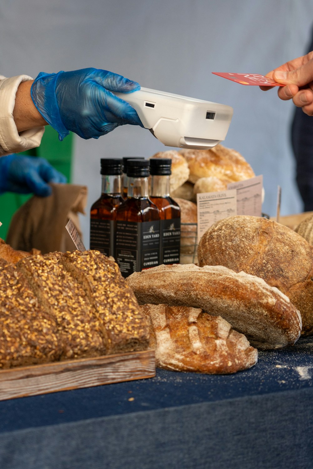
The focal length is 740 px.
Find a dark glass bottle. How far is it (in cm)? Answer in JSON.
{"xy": [137, 223], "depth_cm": 108.6}
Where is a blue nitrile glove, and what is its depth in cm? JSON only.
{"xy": [84, 101], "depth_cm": 104.0}
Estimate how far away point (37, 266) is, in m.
0.873
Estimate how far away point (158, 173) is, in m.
1.140
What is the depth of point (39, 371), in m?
0.807
